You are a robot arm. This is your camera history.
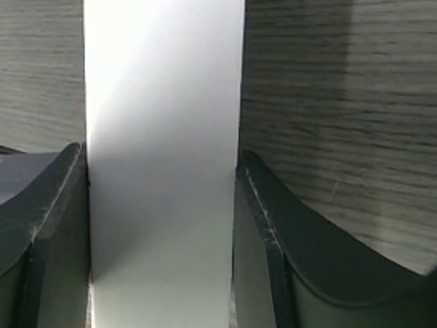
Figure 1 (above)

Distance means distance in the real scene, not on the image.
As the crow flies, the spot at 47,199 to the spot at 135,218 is 1 inch.
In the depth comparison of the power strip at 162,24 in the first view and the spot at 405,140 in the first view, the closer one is the power strip at 162,24 in the first view.
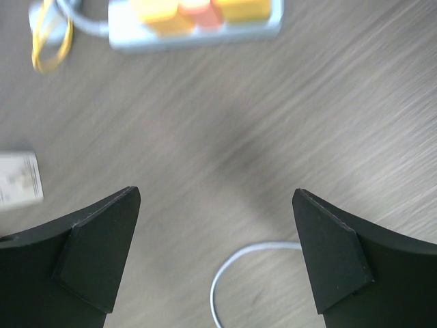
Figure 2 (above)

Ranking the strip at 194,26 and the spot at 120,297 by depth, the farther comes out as the spot at 120,297.
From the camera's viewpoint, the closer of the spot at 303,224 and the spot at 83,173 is the spot at 303,224.
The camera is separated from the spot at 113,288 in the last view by 5 inches.
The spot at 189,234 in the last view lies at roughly 12 inches from the camera.
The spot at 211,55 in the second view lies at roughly 11 inches from the camera.
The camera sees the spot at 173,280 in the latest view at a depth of 12 inches.
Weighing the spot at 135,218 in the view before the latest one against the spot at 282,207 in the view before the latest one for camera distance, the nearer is the spot at 282,207 in the view before the latest one.
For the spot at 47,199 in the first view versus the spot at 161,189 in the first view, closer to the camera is the spot at 47,199 in the first view.
